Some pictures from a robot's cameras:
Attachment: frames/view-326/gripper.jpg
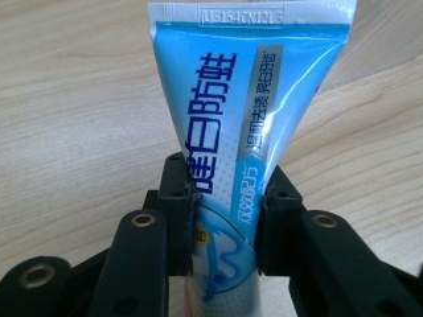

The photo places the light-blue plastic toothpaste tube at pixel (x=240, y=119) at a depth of 0.08 meters.
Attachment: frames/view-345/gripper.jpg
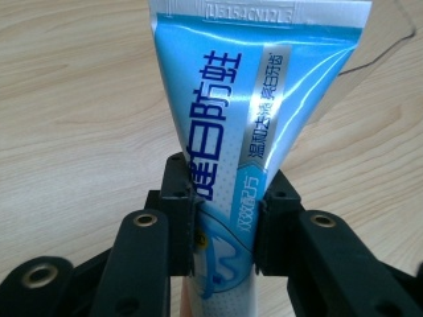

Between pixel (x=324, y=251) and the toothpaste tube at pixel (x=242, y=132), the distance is 0.04 meters.
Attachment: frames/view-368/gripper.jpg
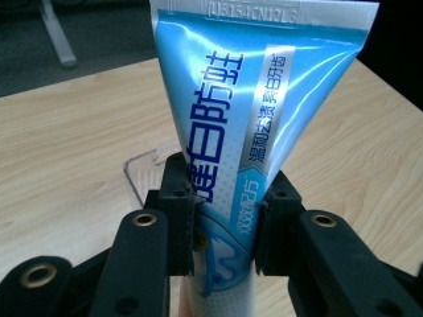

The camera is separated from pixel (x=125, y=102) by 0.39 meters.
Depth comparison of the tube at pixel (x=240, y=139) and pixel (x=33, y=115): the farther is pixel (x=33, y=115).
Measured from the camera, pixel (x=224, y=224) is 0.09 meters away.
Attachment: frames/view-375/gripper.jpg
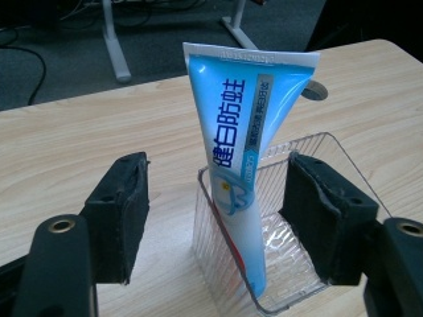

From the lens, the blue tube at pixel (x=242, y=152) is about 0.14 meters away.
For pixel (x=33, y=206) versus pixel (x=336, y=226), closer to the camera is pixel (x=336, y=226).
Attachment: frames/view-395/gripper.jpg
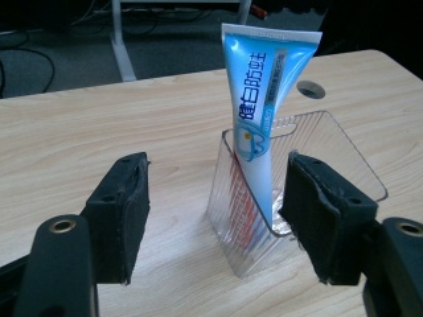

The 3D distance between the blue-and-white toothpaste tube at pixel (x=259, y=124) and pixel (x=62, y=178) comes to 0.23 meters.
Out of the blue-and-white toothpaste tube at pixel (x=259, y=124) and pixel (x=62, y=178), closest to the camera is the blue-and-white toothpaste tube at pixel (x=259, y=124).
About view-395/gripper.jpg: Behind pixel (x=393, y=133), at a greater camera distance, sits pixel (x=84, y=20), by 1.25 meters.
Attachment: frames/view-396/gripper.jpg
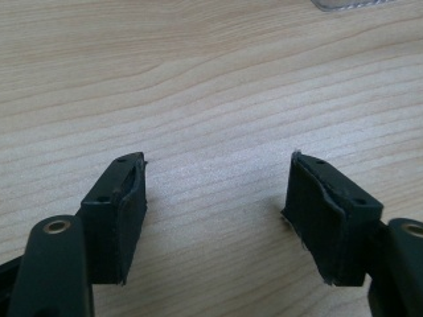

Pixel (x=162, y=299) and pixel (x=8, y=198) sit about 0.07 meters from each other.
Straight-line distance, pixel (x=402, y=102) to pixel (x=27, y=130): 0.17 meters.
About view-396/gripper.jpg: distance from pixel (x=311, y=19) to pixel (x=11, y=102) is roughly 0.16 meters
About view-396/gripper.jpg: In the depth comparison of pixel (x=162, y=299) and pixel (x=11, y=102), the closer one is pixel (x=162, y=299).
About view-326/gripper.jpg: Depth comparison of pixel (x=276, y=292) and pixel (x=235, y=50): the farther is pixel (x=276, y=292).
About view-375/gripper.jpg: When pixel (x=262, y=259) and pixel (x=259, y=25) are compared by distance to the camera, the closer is pixel (x=262, y=259).
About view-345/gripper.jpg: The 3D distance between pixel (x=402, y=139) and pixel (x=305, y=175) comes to 0.12 meters.
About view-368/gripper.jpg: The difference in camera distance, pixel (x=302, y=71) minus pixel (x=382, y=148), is -0.37 meters.
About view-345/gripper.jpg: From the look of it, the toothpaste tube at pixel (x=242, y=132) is 0.08 meters from the camera.
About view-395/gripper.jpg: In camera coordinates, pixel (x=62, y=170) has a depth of 0.31 meters.
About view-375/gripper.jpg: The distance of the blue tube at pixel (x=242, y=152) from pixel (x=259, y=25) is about 1.98 meters.
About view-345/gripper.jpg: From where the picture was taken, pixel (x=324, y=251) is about 0.06 meters away.
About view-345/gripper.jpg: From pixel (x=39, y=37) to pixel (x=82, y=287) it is 0.28 meters.
